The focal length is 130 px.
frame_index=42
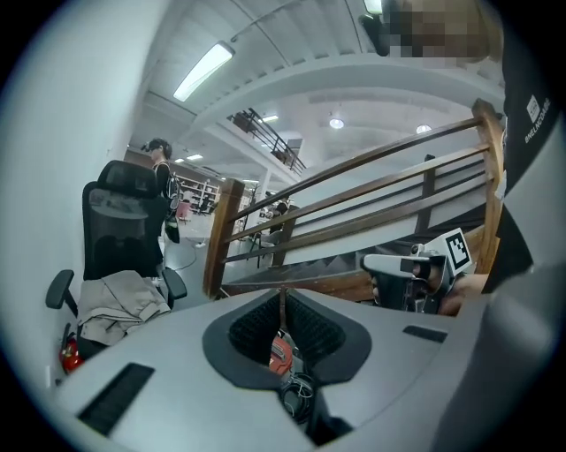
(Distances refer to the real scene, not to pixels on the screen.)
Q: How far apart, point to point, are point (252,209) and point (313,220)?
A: Approx. 1.49 metres.
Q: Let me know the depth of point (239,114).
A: Approx. 3.03 metres.
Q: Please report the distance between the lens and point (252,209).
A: Approx. 1.11 metres.
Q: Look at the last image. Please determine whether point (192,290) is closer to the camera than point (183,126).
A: Yes.
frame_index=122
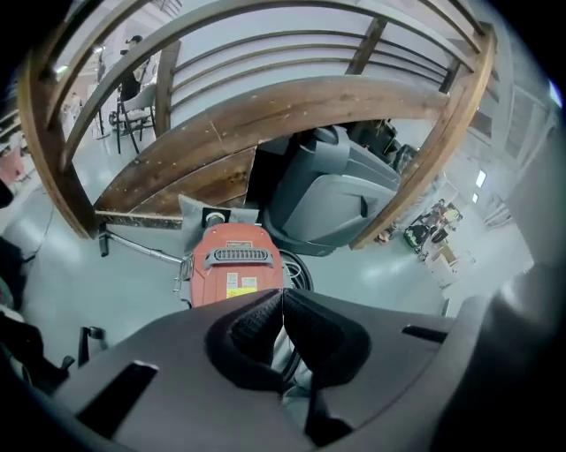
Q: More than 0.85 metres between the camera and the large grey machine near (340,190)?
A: No.
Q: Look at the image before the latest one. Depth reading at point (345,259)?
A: Approx. 1.72 metres.
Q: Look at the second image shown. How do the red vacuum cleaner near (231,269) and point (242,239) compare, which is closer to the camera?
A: The red vacuum cleaner near (231,269).
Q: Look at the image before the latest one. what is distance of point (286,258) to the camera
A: Approx. 2.56 metres.
